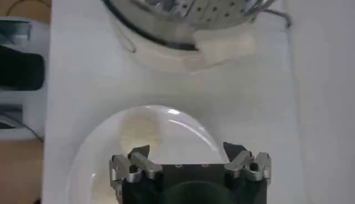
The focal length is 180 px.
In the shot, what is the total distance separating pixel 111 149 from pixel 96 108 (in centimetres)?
9.6

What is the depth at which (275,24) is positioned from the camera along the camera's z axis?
0.520 metres

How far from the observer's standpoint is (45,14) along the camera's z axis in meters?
1.037

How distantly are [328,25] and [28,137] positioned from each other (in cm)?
112.6

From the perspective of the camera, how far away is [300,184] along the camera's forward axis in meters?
0.460

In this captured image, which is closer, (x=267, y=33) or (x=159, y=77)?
(x=159, y=77)

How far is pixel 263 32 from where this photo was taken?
0.508 m

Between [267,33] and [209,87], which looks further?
[267,33]

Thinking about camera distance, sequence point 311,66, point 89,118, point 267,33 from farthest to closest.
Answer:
1. point 267,33
2. point 311,66
3. point 89,118

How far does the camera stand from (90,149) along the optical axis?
0.368 m

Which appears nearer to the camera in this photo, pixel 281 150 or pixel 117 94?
pixel 117 94

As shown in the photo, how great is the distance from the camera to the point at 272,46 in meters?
0.508

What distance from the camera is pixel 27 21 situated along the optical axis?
828mm

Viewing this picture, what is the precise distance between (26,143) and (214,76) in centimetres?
103.7

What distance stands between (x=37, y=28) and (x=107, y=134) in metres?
0.790

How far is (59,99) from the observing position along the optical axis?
0.379 metres

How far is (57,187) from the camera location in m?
0.354

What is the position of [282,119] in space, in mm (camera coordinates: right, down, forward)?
(278, 40, 478)

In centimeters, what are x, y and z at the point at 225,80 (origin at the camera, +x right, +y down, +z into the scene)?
(12.1, -6.1, 46.3)

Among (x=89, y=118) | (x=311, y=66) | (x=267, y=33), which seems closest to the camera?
(x=89, y=118)

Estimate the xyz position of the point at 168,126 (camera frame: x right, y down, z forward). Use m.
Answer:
(-0.025, 0.048, 0.406)

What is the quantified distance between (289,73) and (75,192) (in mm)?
595

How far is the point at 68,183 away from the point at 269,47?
23.04 inches
